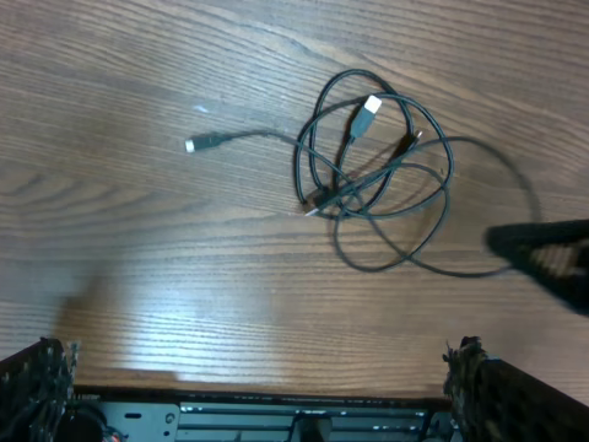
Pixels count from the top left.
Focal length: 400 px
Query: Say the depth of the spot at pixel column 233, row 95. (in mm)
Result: 350 millimeters.
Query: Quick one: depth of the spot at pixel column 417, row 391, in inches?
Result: 20.0 inches.
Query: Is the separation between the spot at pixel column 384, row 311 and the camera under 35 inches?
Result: Yes.
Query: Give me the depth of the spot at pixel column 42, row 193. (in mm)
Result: 323 millimeters.
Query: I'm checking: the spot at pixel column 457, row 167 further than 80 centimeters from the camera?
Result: No.
